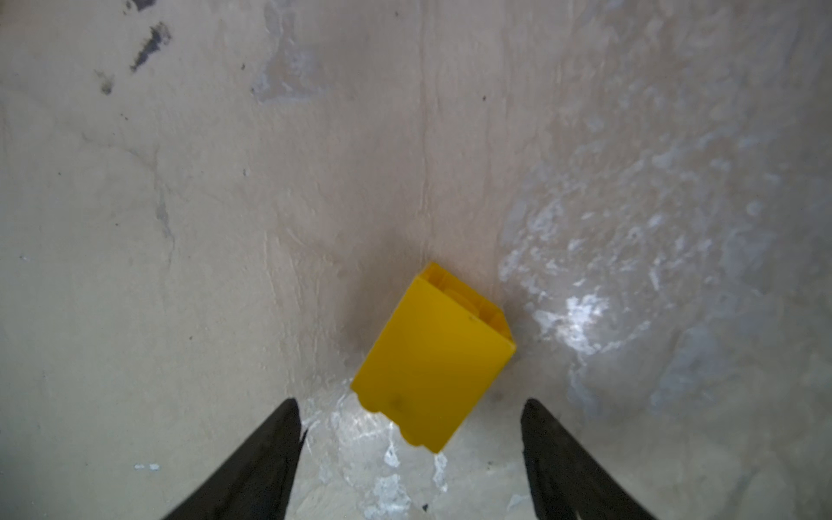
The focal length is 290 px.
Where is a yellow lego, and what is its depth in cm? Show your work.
Position in the image: (443, 349)
Edges: (385, 325), (481, 395)
Span in pixels = √((481 - 385)² + (395 - 325)²) = 119 px
Physical span ≈ 3.1 cm
Distance = focal length · physical span / span in pixels = 290 · 3.1 / 119 = 7.6 cm
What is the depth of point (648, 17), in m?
0.088
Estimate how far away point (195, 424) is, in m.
0.139
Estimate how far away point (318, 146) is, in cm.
11.2
